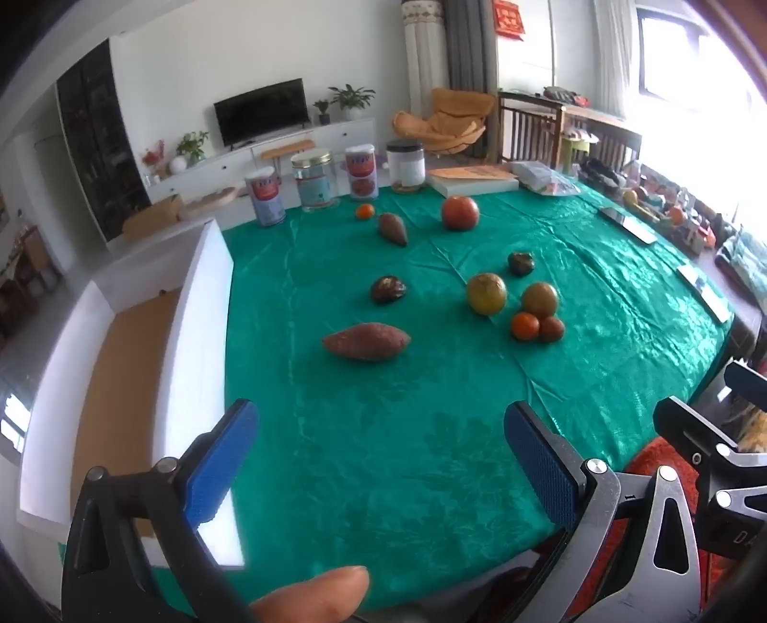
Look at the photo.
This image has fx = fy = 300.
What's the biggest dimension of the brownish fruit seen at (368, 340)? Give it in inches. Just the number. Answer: 3.7
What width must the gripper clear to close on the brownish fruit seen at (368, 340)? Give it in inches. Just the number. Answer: 1.5
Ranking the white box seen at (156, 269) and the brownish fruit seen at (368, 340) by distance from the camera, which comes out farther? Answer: white box
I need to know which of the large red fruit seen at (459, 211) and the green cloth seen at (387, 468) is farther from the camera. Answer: large red fruit
